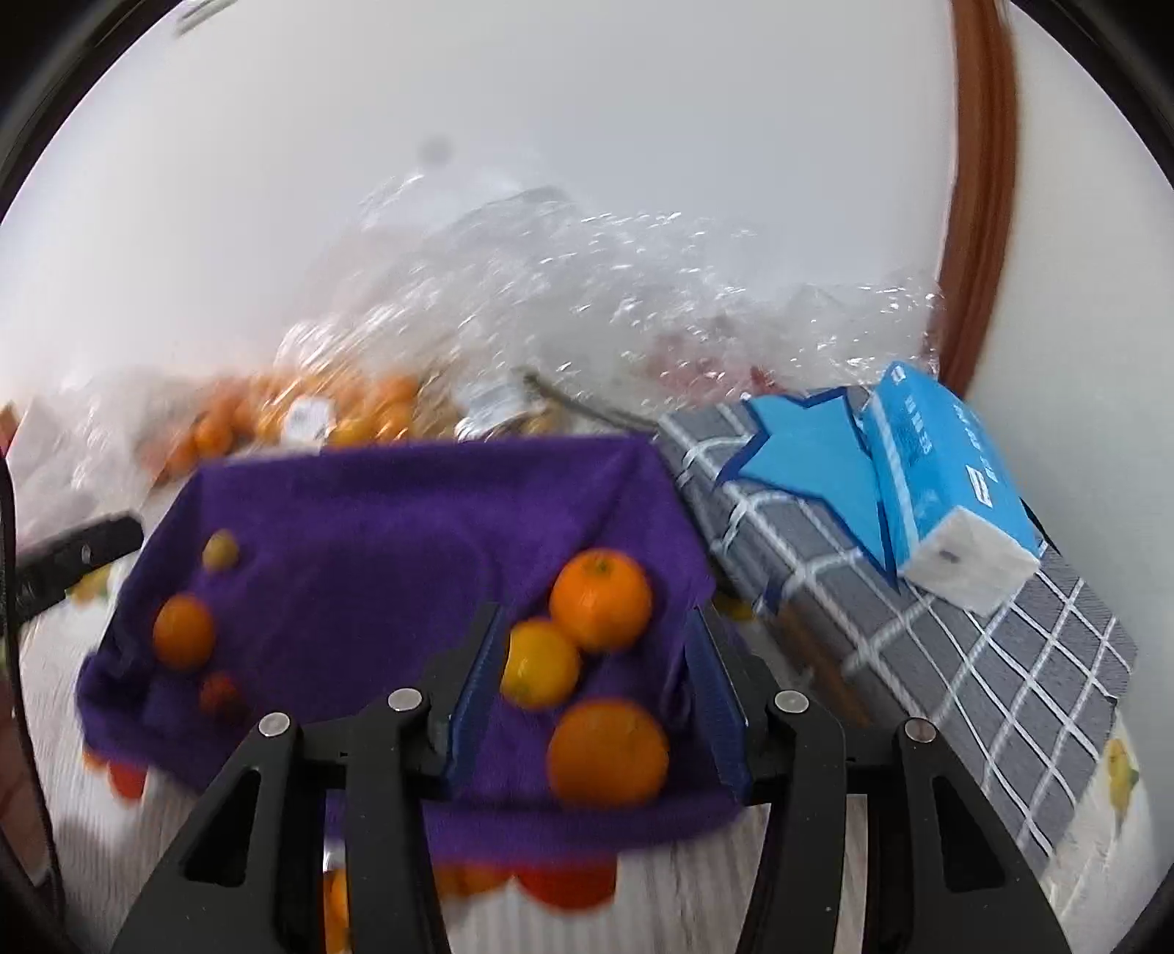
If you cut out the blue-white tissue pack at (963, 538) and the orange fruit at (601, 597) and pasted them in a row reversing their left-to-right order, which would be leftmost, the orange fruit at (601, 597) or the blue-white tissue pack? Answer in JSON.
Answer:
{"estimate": "the blue-white tissue pack"}
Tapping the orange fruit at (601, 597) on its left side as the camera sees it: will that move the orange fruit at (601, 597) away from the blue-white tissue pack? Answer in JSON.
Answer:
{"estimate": "no"}
